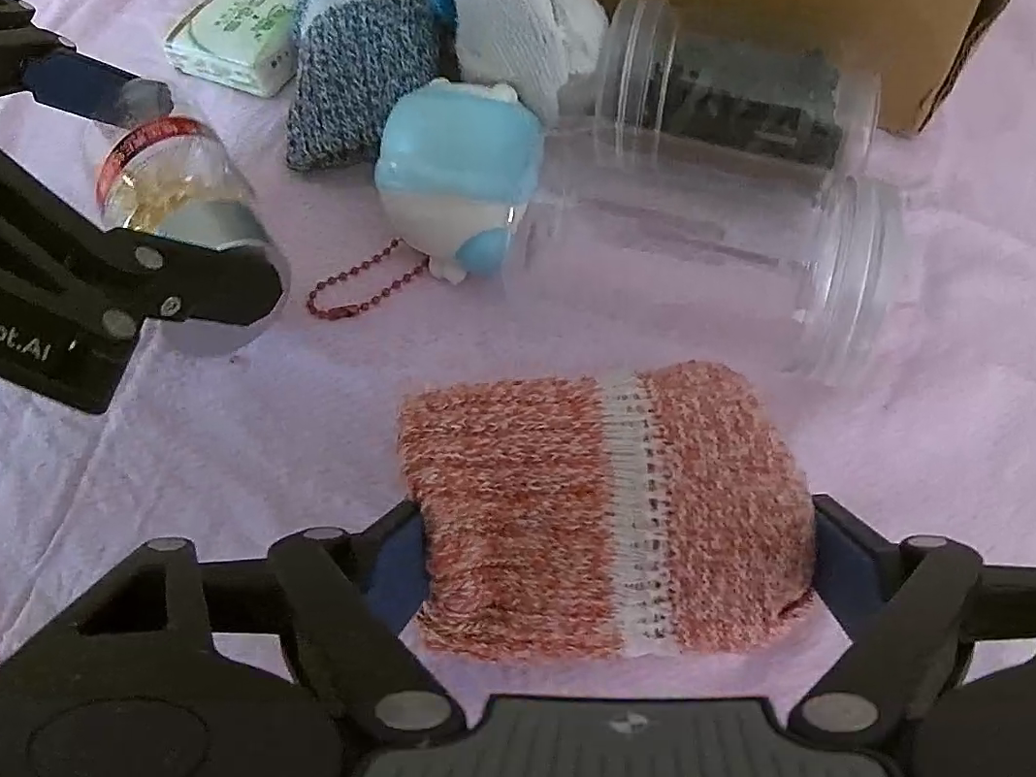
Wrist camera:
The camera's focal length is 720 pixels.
camera-to-pink knit sock roll at (623, 511) distance	127 mm
breadth of the pink knit sock roll at (623, 511)	69 mm
distance the blue knitted sock roll at (364, 13) to the pink knit sock roll at (623, 511)	169 mm
